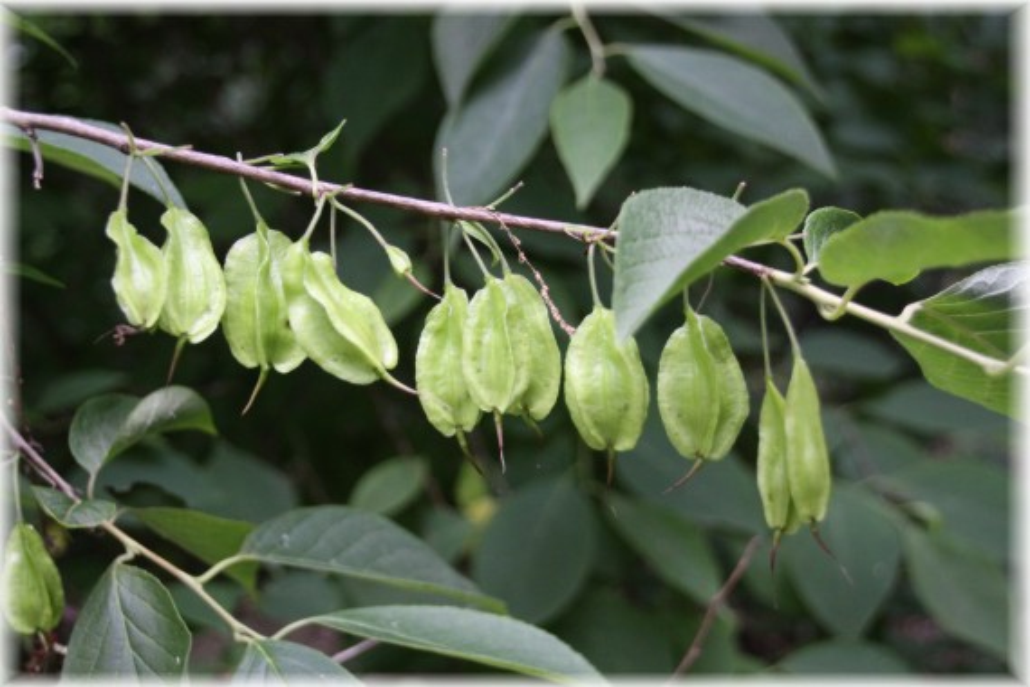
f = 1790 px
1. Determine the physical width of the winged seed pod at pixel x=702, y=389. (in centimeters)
2 cm
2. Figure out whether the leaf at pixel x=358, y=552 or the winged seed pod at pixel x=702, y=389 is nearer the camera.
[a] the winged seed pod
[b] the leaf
a
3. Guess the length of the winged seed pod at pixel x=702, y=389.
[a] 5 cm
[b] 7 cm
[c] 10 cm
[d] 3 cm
d
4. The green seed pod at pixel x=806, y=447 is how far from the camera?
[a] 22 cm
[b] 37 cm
b
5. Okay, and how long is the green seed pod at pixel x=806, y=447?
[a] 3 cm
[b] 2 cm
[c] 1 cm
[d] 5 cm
a
